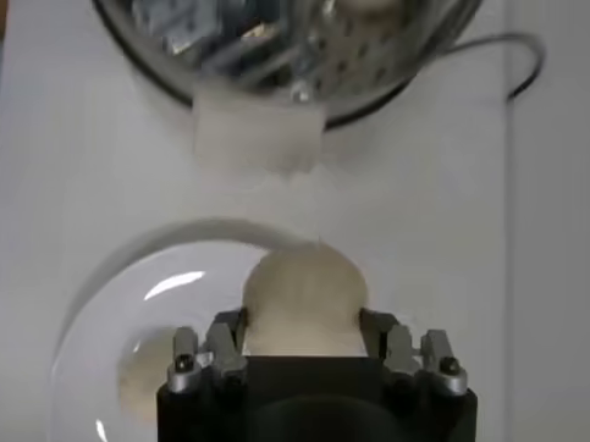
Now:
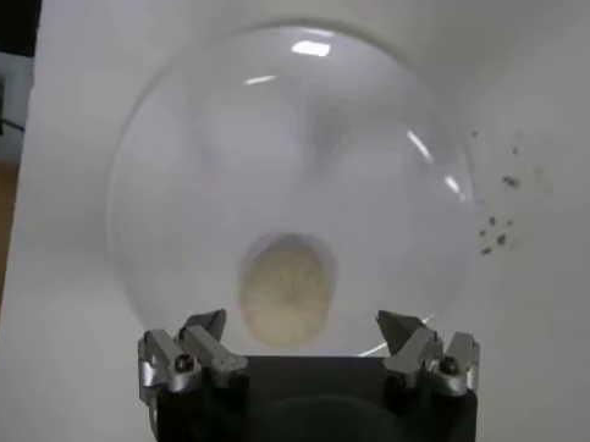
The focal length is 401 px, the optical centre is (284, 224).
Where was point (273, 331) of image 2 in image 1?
out of view
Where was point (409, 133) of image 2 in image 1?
hidden
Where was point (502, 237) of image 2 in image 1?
hidden
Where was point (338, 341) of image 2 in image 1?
out of view
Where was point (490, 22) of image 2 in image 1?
[343, 236]
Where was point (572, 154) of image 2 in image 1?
[414, 328]
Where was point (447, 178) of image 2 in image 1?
hidden
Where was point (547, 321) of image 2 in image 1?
out of view
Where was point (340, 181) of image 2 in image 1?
hidden
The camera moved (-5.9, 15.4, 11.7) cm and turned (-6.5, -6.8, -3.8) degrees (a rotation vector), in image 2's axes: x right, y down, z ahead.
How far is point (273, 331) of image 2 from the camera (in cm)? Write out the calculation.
Same point in image 1: out of view, so can't triangulate
Estimated depth: about 36.0 cm
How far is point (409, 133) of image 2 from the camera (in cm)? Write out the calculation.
Same point in image 1: hidden, so can't triangulate
Estimated depth: about 36.0 cm
